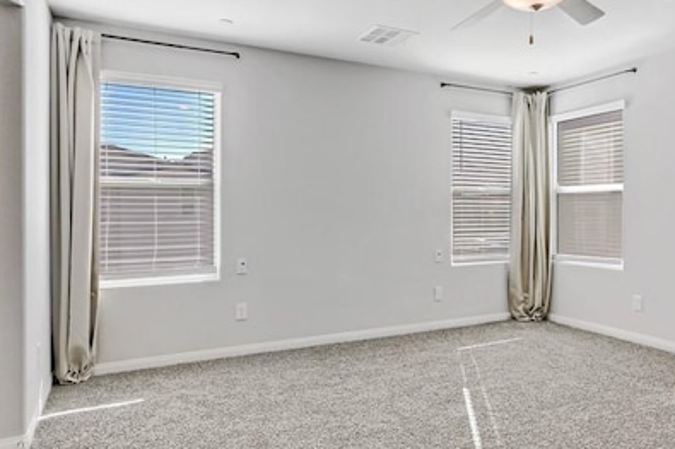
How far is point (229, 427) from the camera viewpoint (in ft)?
9.67

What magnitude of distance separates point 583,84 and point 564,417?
339 cm

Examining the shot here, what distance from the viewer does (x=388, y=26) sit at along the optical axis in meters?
3.76

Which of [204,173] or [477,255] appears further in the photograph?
[477,255]

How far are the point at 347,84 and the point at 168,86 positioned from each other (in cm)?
147

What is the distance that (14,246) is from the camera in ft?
9.00

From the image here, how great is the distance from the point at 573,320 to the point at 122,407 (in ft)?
13.1

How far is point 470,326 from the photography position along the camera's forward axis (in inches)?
203

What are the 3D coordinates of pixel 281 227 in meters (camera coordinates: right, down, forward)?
(-0.44, 0.03, 4.47)

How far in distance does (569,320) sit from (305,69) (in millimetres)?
3472

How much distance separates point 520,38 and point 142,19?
2699 mm

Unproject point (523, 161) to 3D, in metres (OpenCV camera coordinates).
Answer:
(1.92, -0.65, 5.33)

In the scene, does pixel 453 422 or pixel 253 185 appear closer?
pixel 453 422

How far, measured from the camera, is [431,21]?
11.9 ft

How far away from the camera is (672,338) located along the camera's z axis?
412 cm

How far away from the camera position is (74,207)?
3769mm

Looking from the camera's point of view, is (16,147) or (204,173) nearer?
(16,147)

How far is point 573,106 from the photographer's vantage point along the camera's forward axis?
5087 mm

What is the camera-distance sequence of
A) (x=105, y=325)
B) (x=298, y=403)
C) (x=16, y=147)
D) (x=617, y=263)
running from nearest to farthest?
(x=16, y=147), (x=298, y=403), (x=105, y=325), (x=617, y=263)

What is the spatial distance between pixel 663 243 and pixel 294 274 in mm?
3083

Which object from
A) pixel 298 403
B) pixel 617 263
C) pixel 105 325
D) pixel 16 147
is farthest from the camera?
pixel 617 263

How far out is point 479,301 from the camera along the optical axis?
5.32m

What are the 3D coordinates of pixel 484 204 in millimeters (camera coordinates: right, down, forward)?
(1537, -214, 5436)
